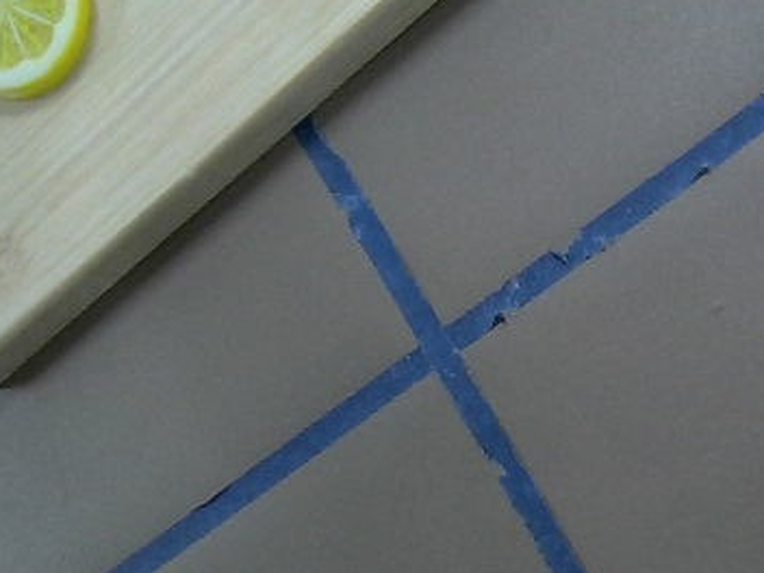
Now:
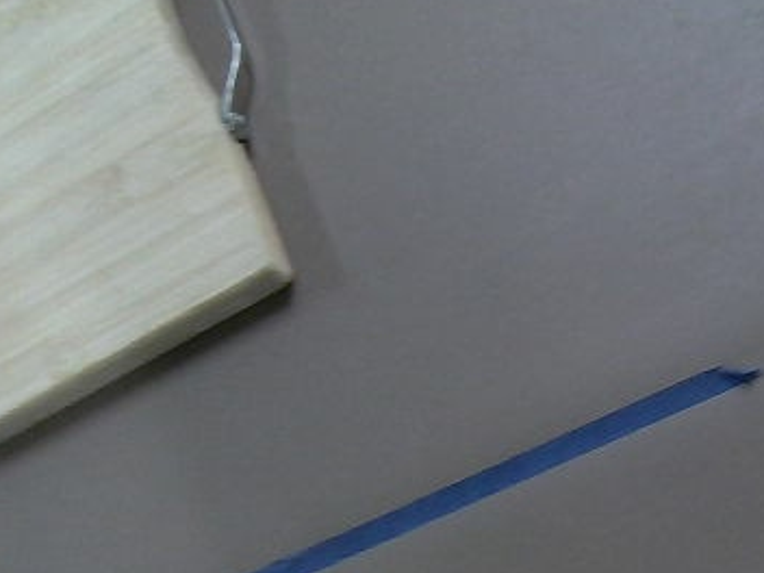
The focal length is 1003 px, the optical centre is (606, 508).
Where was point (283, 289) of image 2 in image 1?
out of view
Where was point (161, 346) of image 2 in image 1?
out of view
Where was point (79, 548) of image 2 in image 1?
[498, 148]
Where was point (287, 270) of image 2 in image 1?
out of view
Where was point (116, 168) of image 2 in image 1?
out of view
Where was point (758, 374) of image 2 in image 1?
out of view
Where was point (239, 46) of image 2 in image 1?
out of view
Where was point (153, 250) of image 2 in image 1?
out of view
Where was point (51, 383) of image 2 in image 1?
out of view
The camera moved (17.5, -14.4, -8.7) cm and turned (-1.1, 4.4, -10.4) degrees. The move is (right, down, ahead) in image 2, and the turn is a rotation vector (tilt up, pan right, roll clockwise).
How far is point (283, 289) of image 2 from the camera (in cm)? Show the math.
In image 1: out of view, so can't triangulate
Depth by eye ≈ 39.5 cm
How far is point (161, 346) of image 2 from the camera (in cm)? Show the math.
In image 1: out of view, so can't triangulate
Depth by eye ≈ 39.7 cm
